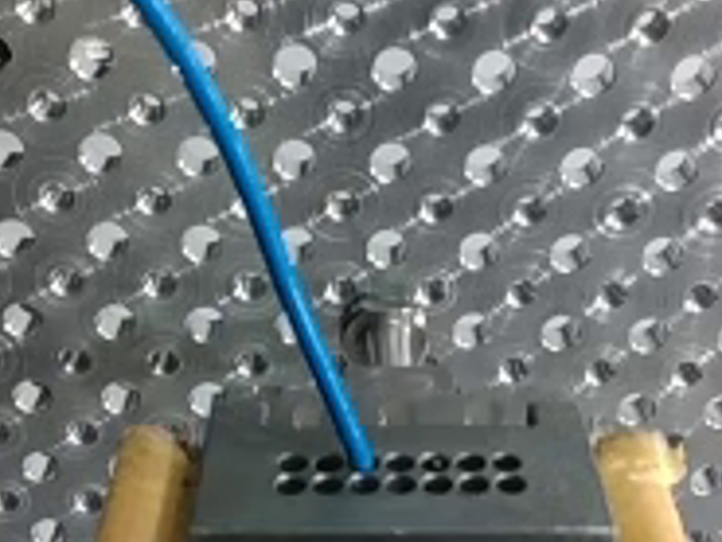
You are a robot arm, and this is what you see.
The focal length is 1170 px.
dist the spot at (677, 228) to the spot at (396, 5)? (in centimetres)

The segment joining the spot at (677, 228) and the spot at (396, 5) has a length of 7.8 centimetres.

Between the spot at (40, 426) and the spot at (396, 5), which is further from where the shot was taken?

When the spot at (396, 5) and the spot at (40, 426) are compared by camera distance, the farther is the spot at (40, 426).

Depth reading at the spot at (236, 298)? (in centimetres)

The spot at (236, 298) sits 26.0 centimetres from the camera.

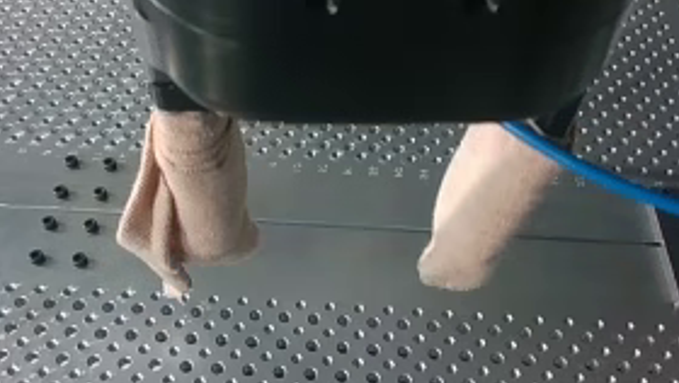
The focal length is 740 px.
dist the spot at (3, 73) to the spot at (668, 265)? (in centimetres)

The segment joining the spot at (3, 73) and the spot at (668, 265) has a length of 55.5 centimetres.

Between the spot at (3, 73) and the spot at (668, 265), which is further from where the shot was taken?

When the spot at (668, 265) and the spot at (3, 73) are compared by camera distance, the farther is the spot at (3, 73).

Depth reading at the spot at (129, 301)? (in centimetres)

The spot at (129, 301) sits 49.6 centimetres from the camera.

